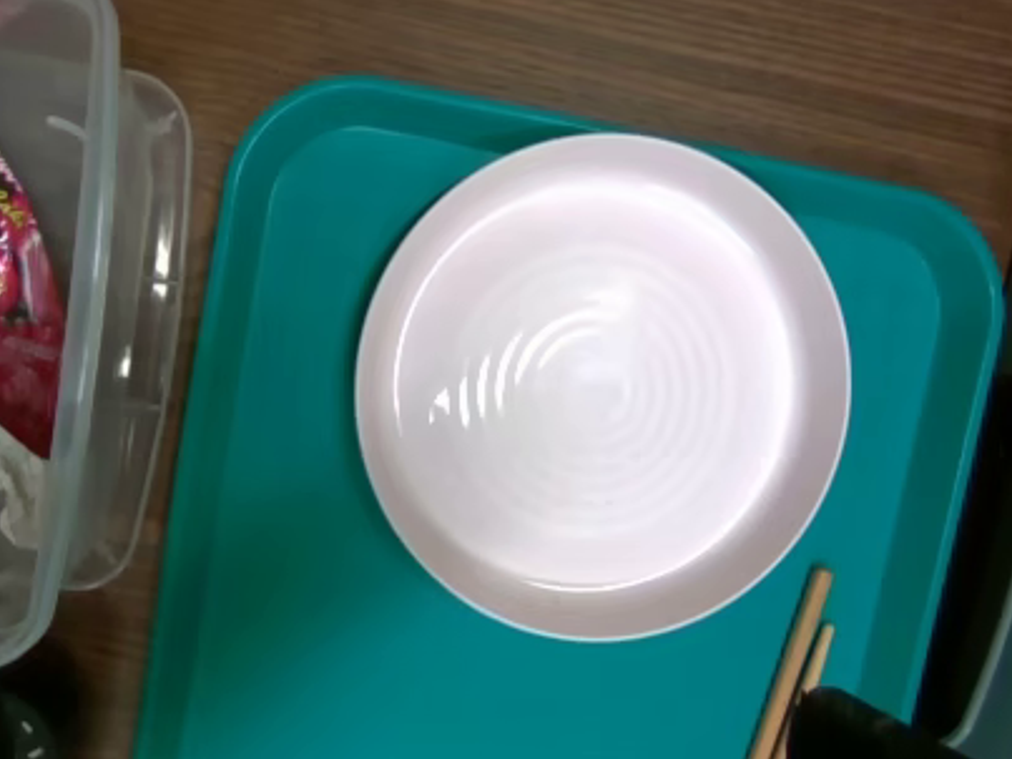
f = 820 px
The plate measures 7.3 inches across.
Seen from the camera, the plate lies at a depth of 12.4 inches.
